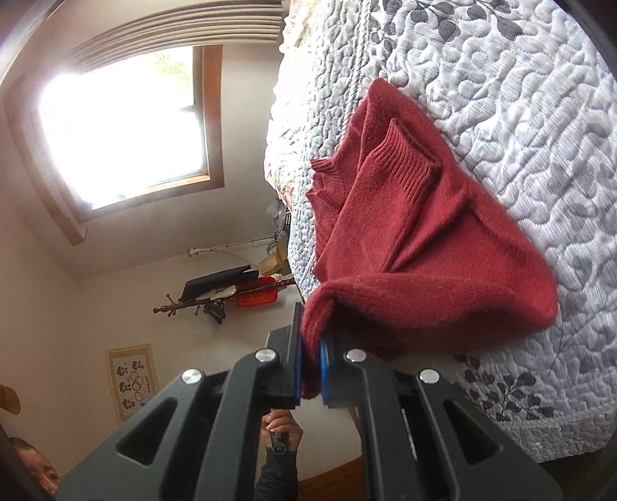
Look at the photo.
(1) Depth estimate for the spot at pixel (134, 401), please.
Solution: 5.3 ft
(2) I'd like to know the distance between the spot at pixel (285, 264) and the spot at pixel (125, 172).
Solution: 6.4 ft
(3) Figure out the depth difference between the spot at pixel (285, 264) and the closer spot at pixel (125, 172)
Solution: 3.4 ft
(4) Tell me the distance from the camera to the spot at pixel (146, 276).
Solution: 7.8 ft
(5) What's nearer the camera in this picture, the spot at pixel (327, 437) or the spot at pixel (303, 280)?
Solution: the spot at pixel (303, 280)
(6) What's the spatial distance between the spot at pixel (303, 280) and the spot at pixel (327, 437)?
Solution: 6.9 ft
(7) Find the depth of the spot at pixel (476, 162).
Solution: 0.5 ft
